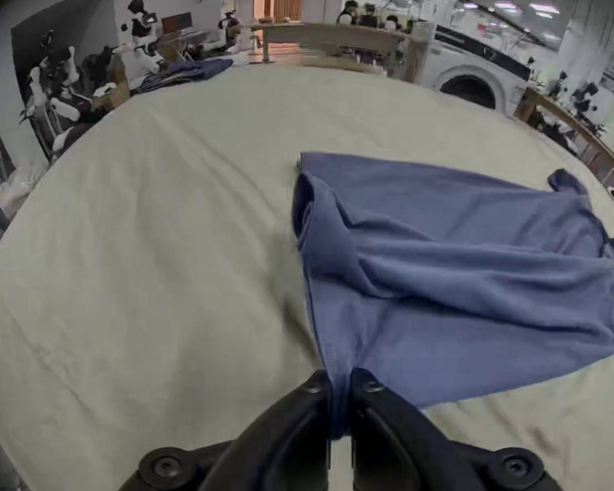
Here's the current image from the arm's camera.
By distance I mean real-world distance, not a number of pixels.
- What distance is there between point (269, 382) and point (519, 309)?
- About 8.5 inches, straight-line.
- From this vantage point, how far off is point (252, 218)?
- It's roughly 8.3 inches from the lens.
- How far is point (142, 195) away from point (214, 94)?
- About 13.8 inches apart.
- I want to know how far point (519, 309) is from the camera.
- 5.8 inches from the camera.
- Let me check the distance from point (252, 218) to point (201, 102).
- 15.3 inches
